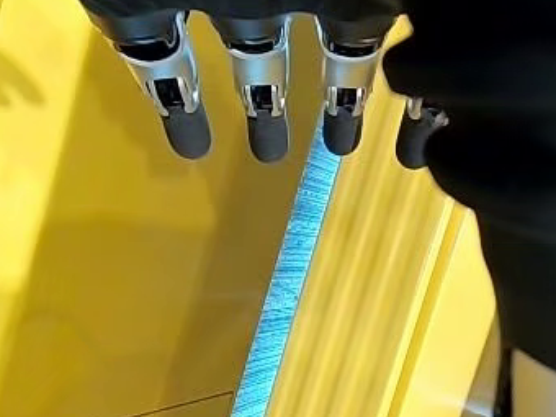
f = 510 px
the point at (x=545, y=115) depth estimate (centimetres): 4.9
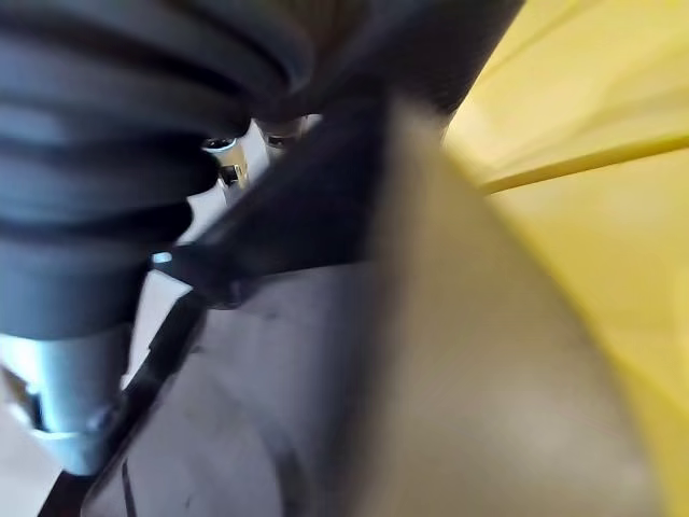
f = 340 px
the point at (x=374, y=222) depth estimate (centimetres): 11.9
